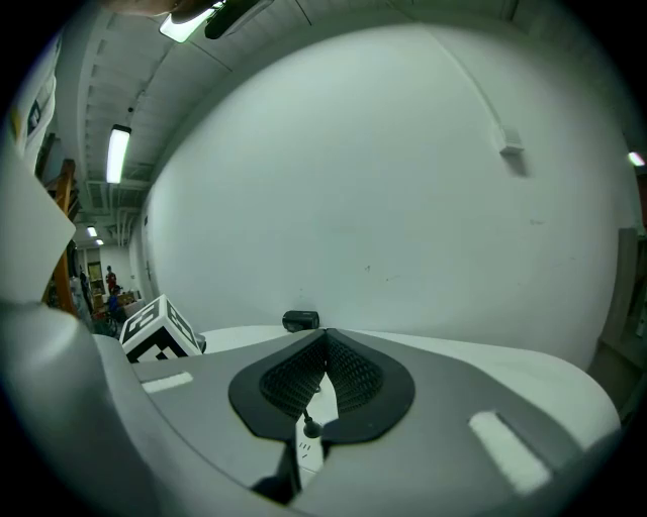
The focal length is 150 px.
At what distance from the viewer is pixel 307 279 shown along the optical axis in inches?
20.44

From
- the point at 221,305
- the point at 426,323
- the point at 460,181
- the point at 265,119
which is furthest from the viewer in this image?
the point at 221,305

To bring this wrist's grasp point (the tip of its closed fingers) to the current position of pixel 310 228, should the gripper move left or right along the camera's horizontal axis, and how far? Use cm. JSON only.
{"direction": "left", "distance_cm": 4.3}

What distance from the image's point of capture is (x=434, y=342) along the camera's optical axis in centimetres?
33.3

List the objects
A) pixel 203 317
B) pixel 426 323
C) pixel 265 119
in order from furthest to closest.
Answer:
pixel 203 317 → pixel 265 119 → pixel 426 323

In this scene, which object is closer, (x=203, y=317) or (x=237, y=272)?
(x=237, y=272)

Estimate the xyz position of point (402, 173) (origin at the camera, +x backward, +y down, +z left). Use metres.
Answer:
(-0.370, -0.232, -0.215)

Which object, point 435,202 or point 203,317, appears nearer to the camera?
point 435,202

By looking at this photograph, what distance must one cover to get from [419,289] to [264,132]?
83.3 cm

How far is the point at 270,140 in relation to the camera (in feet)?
1.70

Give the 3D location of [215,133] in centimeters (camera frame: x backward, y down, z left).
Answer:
(-66.4, -75.4, 68.0)

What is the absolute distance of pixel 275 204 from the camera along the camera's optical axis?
1.758 feet

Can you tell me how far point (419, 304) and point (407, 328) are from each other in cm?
8.6

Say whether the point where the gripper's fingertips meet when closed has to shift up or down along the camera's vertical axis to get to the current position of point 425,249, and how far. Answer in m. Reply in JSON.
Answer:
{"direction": "up", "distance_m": 0.069}

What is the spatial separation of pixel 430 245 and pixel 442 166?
0.23 m

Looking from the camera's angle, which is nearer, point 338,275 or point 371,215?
point 371,215

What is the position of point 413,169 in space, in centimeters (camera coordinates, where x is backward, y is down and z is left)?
(-35.6, -24.1, -24.5)

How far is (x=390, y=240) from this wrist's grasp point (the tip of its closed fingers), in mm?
369

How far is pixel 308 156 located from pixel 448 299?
24.79 inches

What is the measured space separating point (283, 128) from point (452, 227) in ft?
2.24

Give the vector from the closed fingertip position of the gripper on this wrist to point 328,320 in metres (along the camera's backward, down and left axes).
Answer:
(-0.401, 0.174, -0.014)

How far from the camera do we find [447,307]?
0.36m

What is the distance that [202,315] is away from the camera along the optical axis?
0.88 m

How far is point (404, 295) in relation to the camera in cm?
40.6

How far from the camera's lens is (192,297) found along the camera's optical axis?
3.024 ft

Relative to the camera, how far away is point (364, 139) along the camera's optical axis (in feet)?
1.29

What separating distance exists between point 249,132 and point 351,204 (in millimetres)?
624
